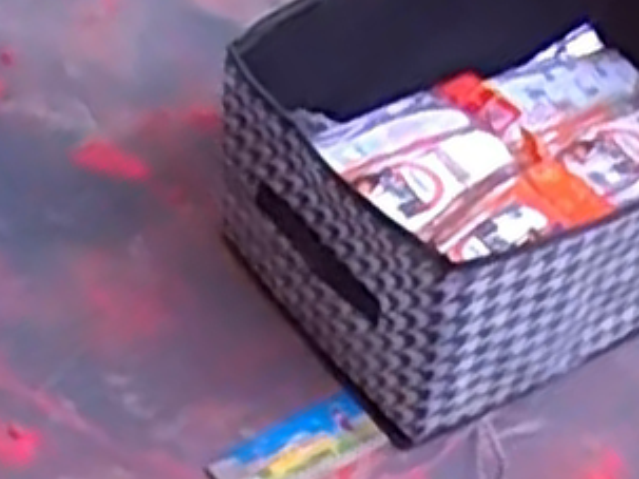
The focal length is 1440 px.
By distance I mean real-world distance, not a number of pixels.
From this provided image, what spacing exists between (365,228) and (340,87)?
0.731ft

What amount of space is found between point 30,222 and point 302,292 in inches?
10.89

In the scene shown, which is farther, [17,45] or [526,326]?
[17,45]

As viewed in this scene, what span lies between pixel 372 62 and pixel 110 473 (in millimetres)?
399

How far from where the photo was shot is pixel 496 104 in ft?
4.05

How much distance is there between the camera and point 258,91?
1.05 m

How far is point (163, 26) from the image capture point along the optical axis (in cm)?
143.9

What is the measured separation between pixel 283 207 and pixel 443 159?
6.25 inches

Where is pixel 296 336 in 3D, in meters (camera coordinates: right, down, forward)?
(-0.018, 0.077, 1.142)

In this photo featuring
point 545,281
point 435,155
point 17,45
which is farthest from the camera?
point 17,45

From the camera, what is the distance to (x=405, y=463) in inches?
41.55

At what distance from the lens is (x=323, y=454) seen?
3.451 feet

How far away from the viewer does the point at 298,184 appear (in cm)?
105.9

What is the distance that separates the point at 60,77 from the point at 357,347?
46.6cm

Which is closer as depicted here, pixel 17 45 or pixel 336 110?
pixel 336 110

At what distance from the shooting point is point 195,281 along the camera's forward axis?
1.21m

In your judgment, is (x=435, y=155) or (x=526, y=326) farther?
(x=435, y=155)

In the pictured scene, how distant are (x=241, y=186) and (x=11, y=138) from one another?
268 millimetres

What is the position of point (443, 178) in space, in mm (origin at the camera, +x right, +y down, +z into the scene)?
(101, -49, 1163)

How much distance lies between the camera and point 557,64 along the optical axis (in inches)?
50.68

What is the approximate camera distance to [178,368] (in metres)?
1.13

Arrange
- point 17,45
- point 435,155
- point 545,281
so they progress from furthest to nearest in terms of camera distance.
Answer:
1. point 17,45
2. point 435,155
3. point 545,281

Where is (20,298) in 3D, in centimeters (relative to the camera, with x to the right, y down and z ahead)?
(-24.0, 4.8, 118.9)
